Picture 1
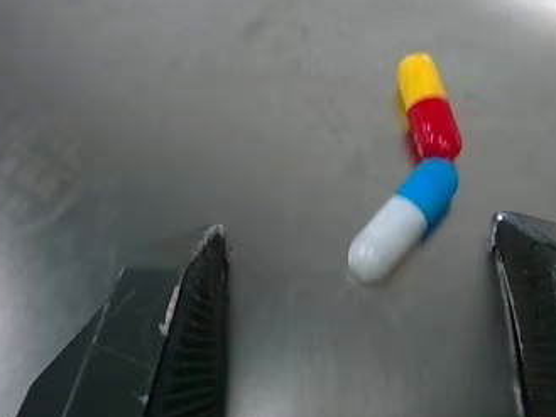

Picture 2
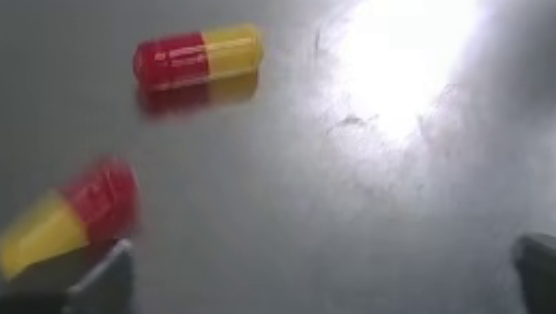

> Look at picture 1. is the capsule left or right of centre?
Right
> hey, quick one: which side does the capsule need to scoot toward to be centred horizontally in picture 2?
Right
